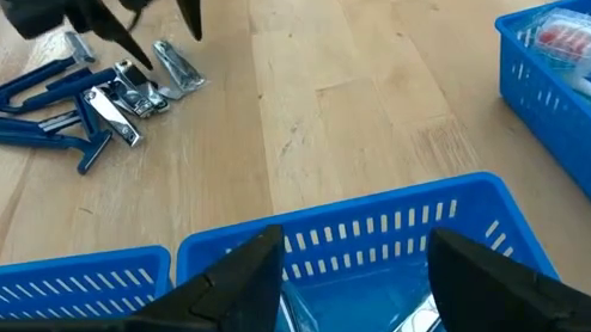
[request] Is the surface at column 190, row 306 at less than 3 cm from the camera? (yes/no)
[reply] No
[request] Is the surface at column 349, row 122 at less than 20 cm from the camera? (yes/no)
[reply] No
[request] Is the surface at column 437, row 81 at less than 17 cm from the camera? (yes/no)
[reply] No
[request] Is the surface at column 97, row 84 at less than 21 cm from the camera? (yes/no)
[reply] No
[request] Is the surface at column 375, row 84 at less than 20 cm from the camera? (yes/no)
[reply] No
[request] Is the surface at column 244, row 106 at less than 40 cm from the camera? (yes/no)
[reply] Yes
